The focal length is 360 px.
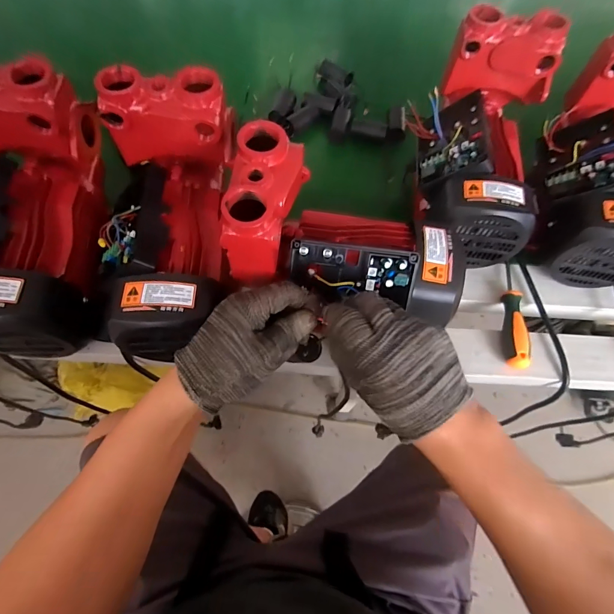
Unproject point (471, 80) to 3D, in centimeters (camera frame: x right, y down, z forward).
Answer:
(20.2, -27.8, 44.5)

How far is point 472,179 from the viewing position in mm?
420

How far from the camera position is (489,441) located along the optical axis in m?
0.285

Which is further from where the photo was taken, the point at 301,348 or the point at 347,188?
the point at 347,188

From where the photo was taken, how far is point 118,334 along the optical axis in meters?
0.344

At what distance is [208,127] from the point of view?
0.352 meters

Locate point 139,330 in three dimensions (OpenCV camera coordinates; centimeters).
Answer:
(-15.5, 2.1, 33.6)

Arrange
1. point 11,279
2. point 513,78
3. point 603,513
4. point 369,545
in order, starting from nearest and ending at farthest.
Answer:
1. point 11,279
2. point 513,78
3. point 369,545
4. point 603,513

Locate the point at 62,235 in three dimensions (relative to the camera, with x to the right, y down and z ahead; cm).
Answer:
(-25.6, -7.5, 38.0)

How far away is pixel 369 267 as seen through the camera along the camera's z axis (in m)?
0.359

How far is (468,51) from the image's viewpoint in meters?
0.421

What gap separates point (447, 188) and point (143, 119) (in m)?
0.338

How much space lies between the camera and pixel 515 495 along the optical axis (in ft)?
0.887

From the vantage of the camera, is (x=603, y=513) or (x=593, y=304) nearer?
(x=593, y=304)

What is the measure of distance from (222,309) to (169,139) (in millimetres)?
188

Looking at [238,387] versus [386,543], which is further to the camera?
[386,543]

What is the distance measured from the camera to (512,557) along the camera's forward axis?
0.905 ft

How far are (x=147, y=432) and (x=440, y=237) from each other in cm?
33.0

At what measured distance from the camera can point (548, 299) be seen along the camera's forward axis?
0.536 metres

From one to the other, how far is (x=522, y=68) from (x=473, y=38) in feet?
0.240

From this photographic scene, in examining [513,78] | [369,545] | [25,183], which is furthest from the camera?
[369,545]

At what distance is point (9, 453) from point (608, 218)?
1.911 meters

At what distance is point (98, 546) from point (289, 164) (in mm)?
334
